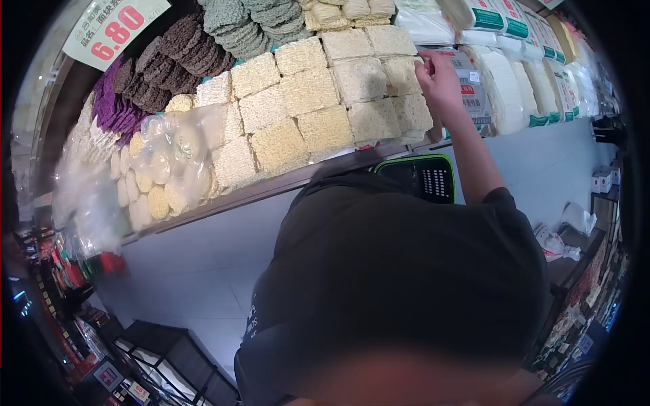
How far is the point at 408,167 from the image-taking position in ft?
4.28

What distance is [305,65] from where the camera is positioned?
1.458ft

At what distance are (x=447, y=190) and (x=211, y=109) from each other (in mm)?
1155

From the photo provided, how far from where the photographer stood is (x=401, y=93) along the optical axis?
18.32 inches

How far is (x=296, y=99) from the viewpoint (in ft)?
1.49

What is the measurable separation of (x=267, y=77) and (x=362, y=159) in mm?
457

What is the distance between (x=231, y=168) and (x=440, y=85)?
1.703 ft

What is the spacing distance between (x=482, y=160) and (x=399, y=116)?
0.897ft

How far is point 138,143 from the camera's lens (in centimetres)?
50.8

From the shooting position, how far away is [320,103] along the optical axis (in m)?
0.45

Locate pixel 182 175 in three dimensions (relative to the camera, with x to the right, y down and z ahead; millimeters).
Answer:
(-379, -72, 487)

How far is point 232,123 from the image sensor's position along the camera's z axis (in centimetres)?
49.3

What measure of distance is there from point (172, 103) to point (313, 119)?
1.474 ft

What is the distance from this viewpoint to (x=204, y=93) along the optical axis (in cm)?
48.2

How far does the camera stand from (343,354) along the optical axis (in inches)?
11.97

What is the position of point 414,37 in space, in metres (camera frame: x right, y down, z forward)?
(0.337, -0.572, 0.493)

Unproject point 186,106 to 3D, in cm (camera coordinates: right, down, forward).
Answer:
(-38.5, -27.8, 46.8)

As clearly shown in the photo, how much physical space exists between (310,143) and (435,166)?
93.6 cm
